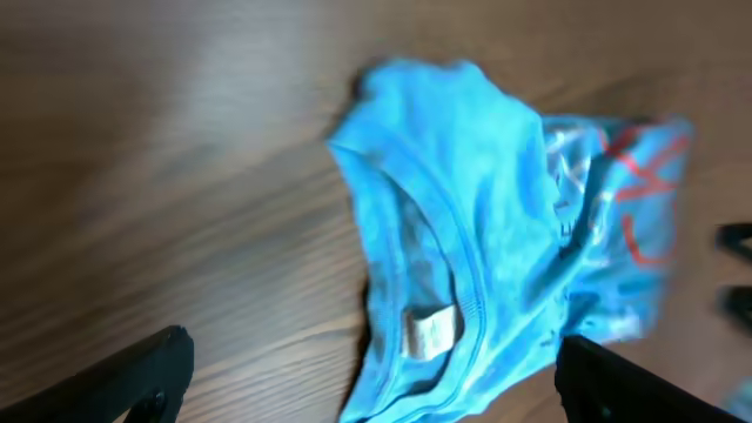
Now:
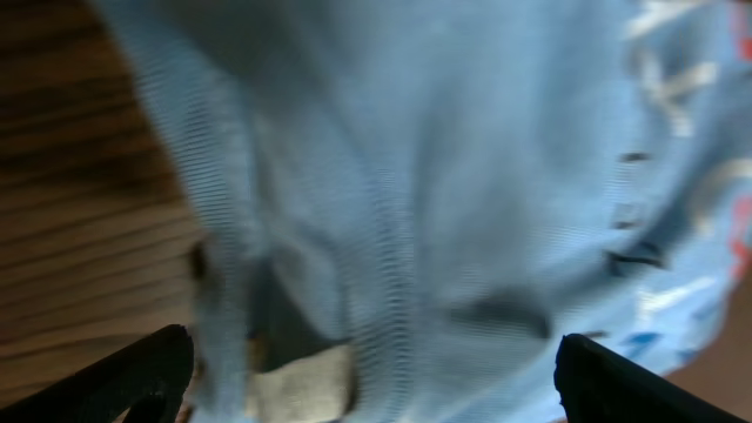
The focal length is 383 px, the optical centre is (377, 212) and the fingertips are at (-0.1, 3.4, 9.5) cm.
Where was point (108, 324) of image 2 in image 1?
[326, 324]
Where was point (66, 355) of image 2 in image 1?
[306, 344]
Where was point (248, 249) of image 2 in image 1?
[398, 268]
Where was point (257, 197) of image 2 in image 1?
[403, 241]
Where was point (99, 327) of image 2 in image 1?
[322, 326]
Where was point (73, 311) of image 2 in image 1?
[314, 316]
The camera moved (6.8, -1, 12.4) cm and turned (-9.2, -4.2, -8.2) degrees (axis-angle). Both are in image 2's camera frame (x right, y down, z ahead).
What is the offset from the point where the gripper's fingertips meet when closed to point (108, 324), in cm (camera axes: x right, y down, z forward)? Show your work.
In image 1: (326, 324)
Lens distortion: small
Without the rotation = (326, 324) rotated by (9.2, 4.2, 8.2) degrees = (345, 253)
Disparity in x = 345 − 108 = 237 px
Pixels from centre = 345 − 377 = -32 px
Depth = (focal length × move right − pixels from centre × move ahead) ÷ disparity = (383 × 6.8 − (-32) × 12.4) ÷ 237 = (2604.4 − (-396.8)) ÷ 237 = 3001.2 ÷ 237 = 12.7 cm
Right of the camera = (x − centre x) × depth ÷ focal length = (108 − 377) × 12.7 ÷ 383 = -8.9 cm
Down from the camera = (y − centre y) × depth ÷ focal length = (324 − 212) × 12.7 ÷ 383 = 3.7 cm
Offset = (right, down, depth) − fingertips = (-8.9, 3.7, 12.7) − (-0.1, 3.4, 9.5) = (-8.8, 0.3, 3.2) cm
Between the fingers? no
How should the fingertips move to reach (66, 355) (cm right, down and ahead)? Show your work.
In image 1: (306, 344)
Lens distortion: small
Without the rotation = (306, 344) rotated by (9.2, 4.2, 8.2) degrees = (324, 269)
Disparity in x = 324 − 66 = 258 px
Pixels from centre = 324 − 377 = -53 px
Depth = (focal length × move right − pixels from centre × move ahead) ÷ disparity = (383 × 6.8 − (-53) × 12.4) ÷ 258 = (2604.4 − (-657.2)) ÷ 258 = 3261.6 ÷ 258 = 12.6 cm
Right of the camera ≈ -10.4 cm
Down from the camera ≈ 4.8 cm
Offset = (right, down, depth) − fingertips = (-10.4, 4.8, 12.6) − (-0.1, 3.4, 9.5) = (-10.3, 1.4, 3.1) cm
Between the fingers? no
